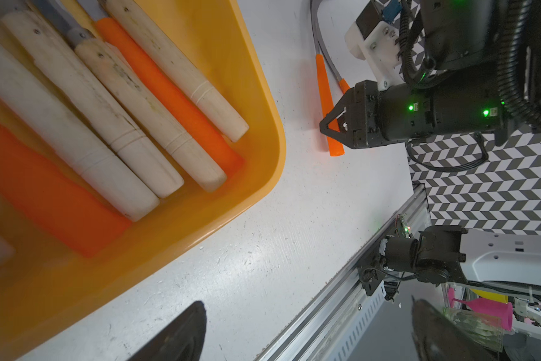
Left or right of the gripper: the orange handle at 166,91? Left.
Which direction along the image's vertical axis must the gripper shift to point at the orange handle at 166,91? Up.
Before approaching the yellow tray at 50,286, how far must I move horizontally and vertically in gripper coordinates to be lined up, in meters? 0.155 m left; 0.026 m down.
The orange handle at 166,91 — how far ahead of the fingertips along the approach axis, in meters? 0.123 m.
